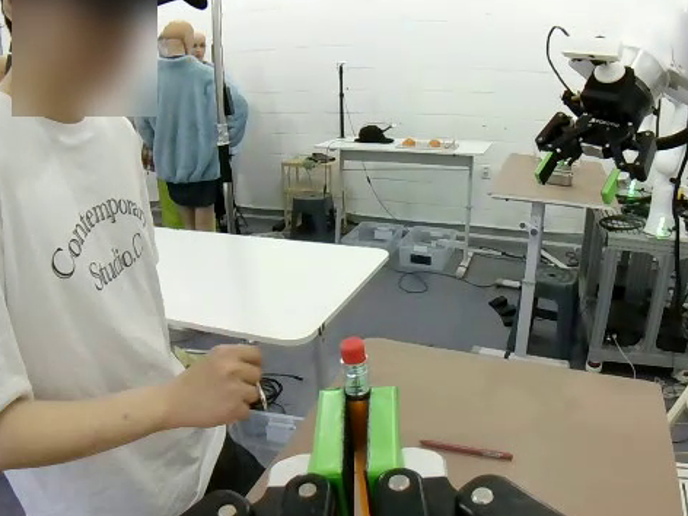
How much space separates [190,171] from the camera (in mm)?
2736

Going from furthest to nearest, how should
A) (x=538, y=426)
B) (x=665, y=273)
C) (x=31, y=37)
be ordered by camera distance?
1. (x=665, y=273)
2. (x=538, y=426)
3. (x=31, y=37)

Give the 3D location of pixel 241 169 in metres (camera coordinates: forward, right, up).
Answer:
(4.904, -0.973, 0.838)

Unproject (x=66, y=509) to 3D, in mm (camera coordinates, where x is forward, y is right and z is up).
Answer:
(593, -381, -336)

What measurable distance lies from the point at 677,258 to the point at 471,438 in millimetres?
1831

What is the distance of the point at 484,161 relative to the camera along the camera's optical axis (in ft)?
13.388

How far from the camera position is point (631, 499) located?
0.608 m

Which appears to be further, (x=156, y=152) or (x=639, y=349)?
(x=156, y=152)

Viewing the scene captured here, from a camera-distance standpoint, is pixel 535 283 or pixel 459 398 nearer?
pixel 459 398

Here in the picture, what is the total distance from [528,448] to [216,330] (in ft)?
2.284

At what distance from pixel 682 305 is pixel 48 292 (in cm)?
268.0

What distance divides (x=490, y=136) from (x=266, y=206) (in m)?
2.156

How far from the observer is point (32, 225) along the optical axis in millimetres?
488

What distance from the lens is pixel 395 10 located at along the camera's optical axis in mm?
3922

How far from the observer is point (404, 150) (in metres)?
3.265

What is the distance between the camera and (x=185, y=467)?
73.3 centimetres

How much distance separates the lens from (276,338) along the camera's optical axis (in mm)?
1075

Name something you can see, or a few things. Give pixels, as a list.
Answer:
- pencil [352, 365]
